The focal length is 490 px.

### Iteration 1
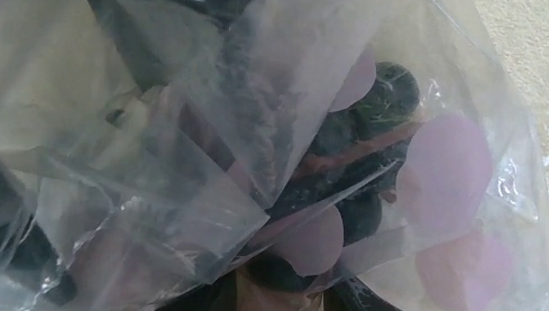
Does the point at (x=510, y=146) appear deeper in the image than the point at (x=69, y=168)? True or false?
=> True.
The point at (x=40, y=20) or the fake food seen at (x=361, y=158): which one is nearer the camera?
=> The fake food seen at (x=361, y=158) sits closer.
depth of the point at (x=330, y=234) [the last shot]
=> I'd estimate 0.124 meters.
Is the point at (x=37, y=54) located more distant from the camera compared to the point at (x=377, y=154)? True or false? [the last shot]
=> True.

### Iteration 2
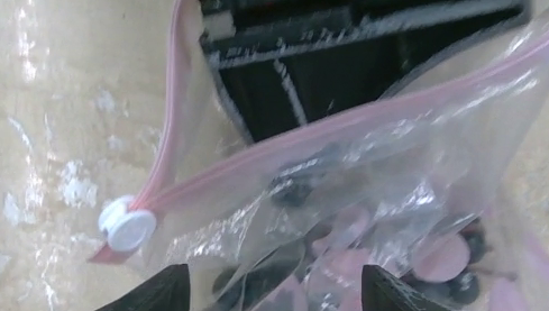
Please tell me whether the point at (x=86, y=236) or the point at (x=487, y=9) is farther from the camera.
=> The point at (x=86, y=236) is deeper.
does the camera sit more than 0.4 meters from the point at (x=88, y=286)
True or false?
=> False.

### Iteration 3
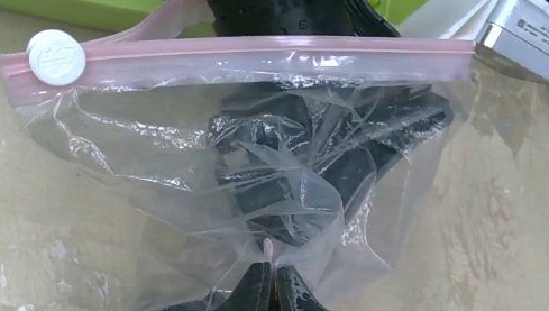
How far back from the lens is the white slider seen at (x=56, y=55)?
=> I'd estimate 0.145 meters.
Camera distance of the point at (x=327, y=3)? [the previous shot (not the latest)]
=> 0.148 meters or so.

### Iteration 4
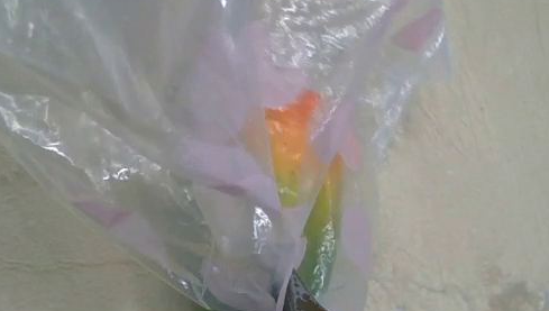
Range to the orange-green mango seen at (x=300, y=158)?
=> The depth is 0.182 meters.
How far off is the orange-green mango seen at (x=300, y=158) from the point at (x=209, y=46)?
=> About 0.071 meters.

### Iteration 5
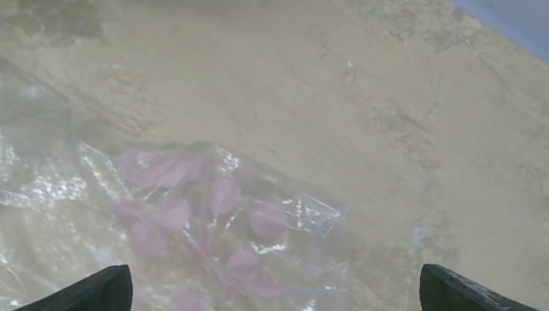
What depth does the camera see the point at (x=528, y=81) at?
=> Somewhere near 0.499 meters.
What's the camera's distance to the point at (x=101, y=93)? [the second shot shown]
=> Estimated at 0.252 meters.
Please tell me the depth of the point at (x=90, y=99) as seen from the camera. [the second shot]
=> Around 0.251 meters.
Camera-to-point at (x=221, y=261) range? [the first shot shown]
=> That's 0.127 meters.
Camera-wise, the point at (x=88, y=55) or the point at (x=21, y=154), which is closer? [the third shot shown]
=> The point at (x=88, y=55) is nearer the lens.
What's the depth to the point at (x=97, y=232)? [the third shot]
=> 0.295 meters, roughly.
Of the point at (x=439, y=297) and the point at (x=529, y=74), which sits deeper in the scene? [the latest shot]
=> My answer is the point at (x=529, y=74).
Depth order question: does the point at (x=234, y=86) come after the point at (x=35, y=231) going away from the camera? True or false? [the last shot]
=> True.
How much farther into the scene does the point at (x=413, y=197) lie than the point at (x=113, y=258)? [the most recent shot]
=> My estimate is 0.065 meters.
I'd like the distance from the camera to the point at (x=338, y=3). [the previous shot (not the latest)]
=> The depth is 0.256 meters.
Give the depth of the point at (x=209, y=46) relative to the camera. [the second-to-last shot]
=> It's roughly 0.215 meters from the lens.
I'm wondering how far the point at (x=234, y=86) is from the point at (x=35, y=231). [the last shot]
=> Around 0.199 meters, point to point.
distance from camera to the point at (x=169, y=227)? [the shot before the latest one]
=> That's 0.199 meters.
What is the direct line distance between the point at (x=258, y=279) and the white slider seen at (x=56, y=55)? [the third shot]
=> They're about 0.089 meters apart.
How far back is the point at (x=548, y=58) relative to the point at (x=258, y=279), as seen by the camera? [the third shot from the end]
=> Around 0.082 meters, I think.
